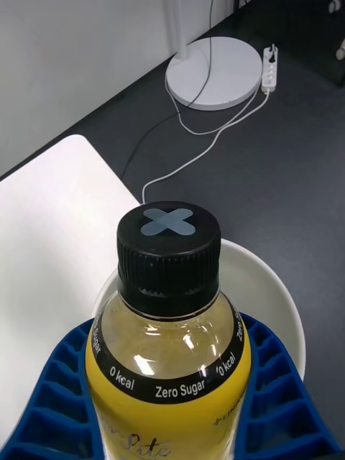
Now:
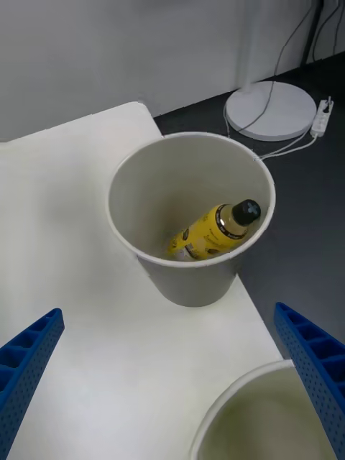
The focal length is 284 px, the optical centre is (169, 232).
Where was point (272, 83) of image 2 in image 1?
[210, 41]
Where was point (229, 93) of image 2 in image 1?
[166, 62]
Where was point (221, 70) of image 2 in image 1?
[152, 40]
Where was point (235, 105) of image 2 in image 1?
[176, 76]
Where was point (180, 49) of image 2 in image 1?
[100, 28]
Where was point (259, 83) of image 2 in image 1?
[196, 43]
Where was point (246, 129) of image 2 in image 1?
[195, 102]
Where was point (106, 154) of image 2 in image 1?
[56, 216]
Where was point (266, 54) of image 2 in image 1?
[195, 9]
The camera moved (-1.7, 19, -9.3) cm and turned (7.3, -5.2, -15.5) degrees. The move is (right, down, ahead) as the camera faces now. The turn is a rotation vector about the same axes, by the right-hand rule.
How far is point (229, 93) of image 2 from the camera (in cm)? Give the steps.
Same point in image 1: (166, 62)
Lens distortion: small
Corrected for the turn = (166, 62) rotated by (-7.3, 5.2, 15.5) degrees = (229, 114)
Disparity in y = 114 - 93 = 21 px
Pixels from centre = 114 - 232 = -118 px
Depth = (focal length · move down - pixels from centre · move ahead) / disparity = (284 · 19 - (-118) · (-9.3)) / 21 = (5396 - 1097.4) / 21 = 4298.6 / 21 = 204.7 cm
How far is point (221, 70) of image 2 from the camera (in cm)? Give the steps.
Same point in image 1: (152, 40)
Lens distortion: too large to triangulate
Depth by eye ≈ 185.1 cm
